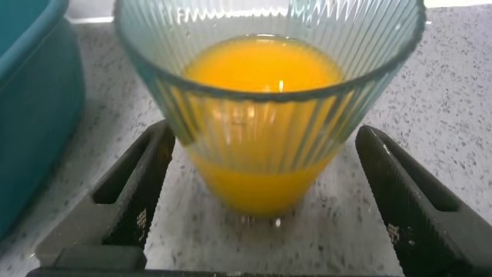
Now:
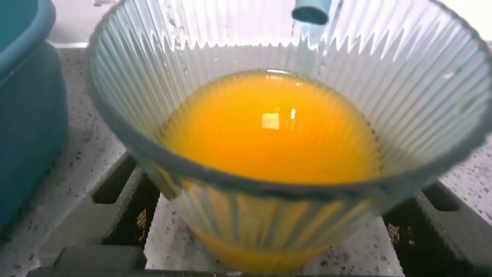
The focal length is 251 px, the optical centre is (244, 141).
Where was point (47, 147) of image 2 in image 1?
[70, 112]
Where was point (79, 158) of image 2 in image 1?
[97, 123]
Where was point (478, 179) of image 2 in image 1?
[458, 134]
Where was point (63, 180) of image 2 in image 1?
[85, 142]
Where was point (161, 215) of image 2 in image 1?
[172, 169]
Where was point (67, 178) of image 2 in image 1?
[88, 141]
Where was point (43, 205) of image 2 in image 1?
[71, 163]
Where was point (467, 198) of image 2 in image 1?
[446, 150]
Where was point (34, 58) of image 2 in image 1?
[56, 30]
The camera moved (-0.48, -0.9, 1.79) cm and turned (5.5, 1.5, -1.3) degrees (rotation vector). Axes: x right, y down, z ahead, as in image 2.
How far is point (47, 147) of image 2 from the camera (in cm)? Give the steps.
In image 1: (70, 112)
Lens distortion: small
With the camera's turn undone = (70, 112) rotated by (-5.5, -1.5, 1.3) degrees = (62, 132)
Shift in x = 62 - 47 = 15 px
Pixels from centre = 62 - 244 = -182 px
Depth = (focal length * move right - pixels from centre * move ahead) / shift = (251 * (-0.48) - (-182) * 1.79) / 15 = (-120.48 - (-325.78)) / 15 = 205.3 / 15 = 13.7 cm
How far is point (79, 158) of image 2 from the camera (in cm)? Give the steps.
In image 1: (97, 123)
Lens distortion: small
With the camera's turn undone = (97, 123) rotated by (-5.5, -1.5, 1.3) degrees = (89, 144)
Shift in y = 144 - 158 = -14 px
Pixels from centre = 144 - 141 = 3 px
Depth = (focal length * move down - pixels from centre * move ahead) / shift = (251 * (-0.9) - 3 * 1.79) / (-14) = (-225.9 - 5.37) / (-14) = -231.27 / (-14) = 16.5 cm
